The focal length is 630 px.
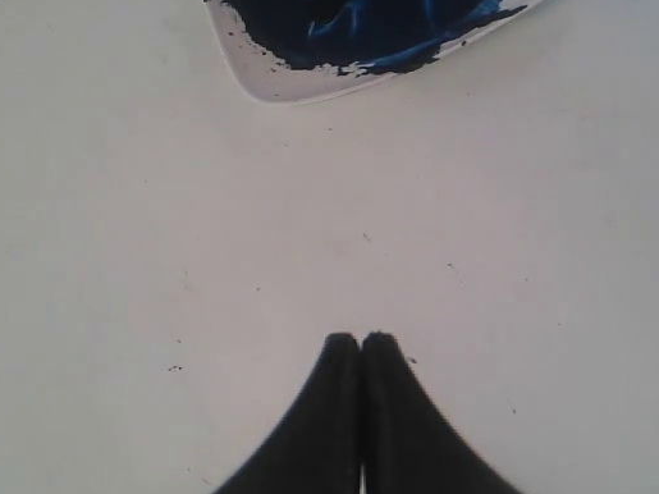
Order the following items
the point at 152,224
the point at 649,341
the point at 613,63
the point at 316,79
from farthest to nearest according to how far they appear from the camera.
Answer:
the point at 152,224 > the point at 316,79 > the point at 613,63 > the point at 649,341

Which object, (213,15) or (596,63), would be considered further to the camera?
(213,15)

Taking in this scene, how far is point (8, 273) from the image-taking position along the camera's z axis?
450 millimetres

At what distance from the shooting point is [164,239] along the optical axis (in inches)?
16.58

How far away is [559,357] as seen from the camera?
34.4 cm

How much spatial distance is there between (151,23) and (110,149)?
9.5cm

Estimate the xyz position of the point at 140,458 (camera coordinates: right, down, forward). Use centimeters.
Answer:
(-11.5, 12.9, 40.1)

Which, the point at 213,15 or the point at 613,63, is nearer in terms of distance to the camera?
the point at 613,63

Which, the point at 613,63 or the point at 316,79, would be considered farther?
the point at 316,79

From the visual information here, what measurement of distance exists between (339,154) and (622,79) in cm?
17.3

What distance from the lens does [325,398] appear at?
9.2 centimetres

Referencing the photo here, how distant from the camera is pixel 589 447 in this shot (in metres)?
0.33

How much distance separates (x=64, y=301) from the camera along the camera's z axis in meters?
0.43

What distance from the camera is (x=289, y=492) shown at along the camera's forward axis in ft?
0.23

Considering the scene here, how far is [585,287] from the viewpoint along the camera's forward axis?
346 millimetres

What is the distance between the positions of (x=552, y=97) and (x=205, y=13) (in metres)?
0.24

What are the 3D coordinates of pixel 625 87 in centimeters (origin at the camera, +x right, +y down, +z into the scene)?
(17.1, -9.2, 35.7)

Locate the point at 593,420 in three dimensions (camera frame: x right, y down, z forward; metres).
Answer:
(0.139, 0.091, 0.335)

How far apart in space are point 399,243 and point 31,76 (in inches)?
12.01

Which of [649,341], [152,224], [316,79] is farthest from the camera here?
[152,224]

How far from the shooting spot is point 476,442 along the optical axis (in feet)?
1.15

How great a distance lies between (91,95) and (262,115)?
133 mm

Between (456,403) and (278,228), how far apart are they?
0.15 metres
